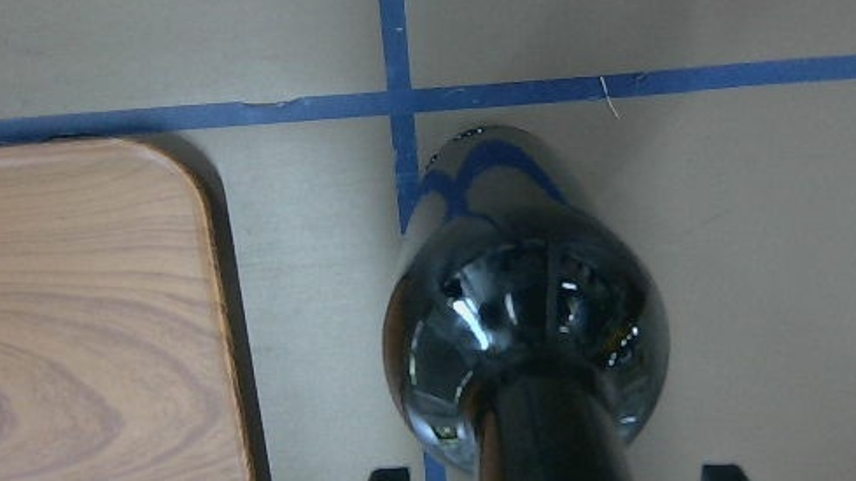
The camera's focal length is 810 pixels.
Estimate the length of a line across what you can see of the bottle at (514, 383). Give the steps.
True span ≈ 6.6 cm
Edge pixels: (390, 389), (663, 377)
Span in the image = √((663 - 390)² + (389 - 377)²) = 273 px
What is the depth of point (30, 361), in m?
0.35
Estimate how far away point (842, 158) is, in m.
0.35
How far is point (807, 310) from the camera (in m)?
0.37
